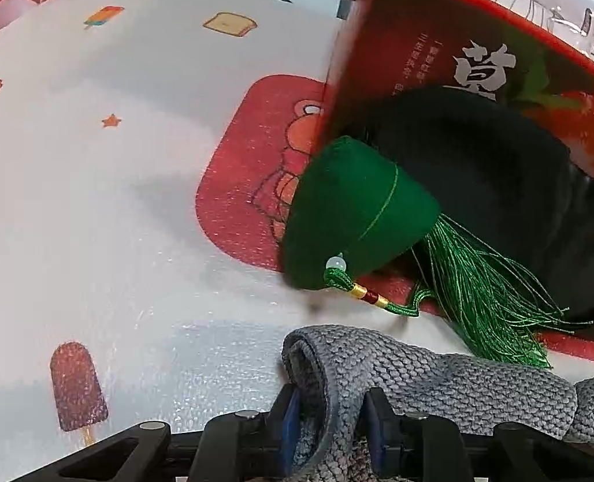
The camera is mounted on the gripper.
In this image, the depth of the black plush toy near [541, 205] is roughly 18.6cm.
The grey knitted cloth near [483, 395] has a depth from the camera of 13.0cm.
The extra depth of the printed tablecloth near [49, 193] over the green tasselled sachet near [362, 210] is 3.6cm.
